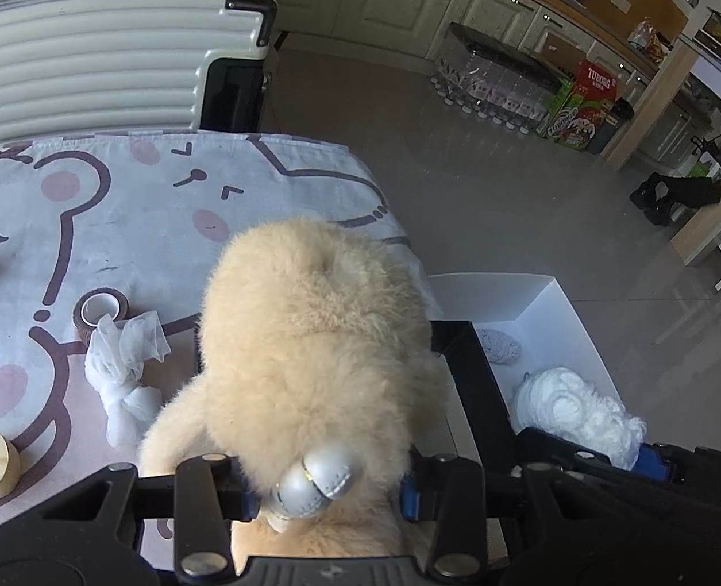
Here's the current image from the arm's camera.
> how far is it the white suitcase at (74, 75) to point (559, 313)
717 mm
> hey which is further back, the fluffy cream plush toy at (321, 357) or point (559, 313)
point (559, 313)
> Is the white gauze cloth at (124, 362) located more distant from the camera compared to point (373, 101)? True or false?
false
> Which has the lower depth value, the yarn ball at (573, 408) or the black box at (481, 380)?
the yarn ball
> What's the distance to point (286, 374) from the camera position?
101 mm
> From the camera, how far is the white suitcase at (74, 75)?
343 mm
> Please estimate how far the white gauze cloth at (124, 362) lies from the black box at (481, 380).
242 mm
